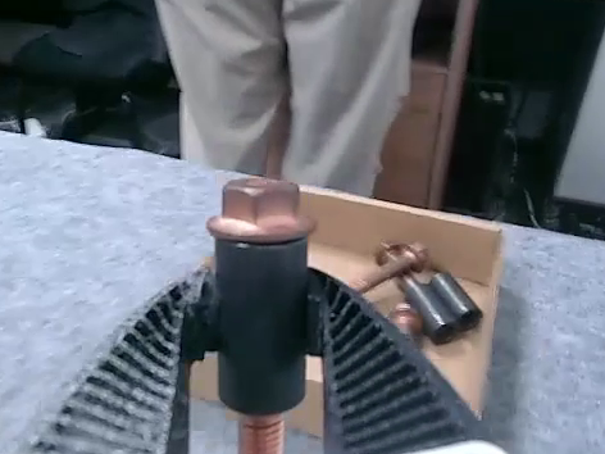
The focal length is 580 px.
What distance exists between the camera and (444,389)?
0.095 meters

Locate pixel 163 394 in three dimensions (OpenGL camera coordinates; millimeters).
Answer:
(-22, -27, -95)

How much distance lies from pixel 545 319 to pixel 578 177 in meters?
1.315

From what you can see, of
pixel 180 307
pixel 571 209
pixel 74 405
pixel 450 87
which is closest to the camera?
pixel 74 405

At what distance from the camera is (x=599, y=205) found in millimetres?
1488

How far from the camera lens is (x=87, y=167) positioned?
0.507 metres

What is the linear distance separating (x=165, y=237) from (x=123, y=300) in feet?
0.219

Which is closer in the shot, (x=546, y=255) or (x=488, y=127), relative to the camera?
(x=546, y=255)

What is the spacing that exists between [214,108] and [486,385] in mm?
484

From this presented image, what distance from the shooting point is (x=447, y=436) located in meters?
0.087

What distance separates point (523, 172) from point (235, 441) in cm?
151.9

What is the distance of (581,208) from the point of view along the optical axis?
1505 millimetres

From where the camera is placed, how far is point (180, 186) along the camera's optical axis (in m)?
0.474

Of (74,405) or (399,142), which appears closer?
(74,405)

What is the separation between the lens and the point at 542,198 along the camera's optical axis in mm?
1540

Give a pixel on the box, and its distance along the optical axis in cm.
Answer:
[473, 244], 36.2 cm

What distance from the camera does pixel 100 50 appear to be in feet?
5.745

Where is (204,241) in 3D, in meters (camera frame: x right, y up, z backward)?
(-0.069, -0.010, -0.409)
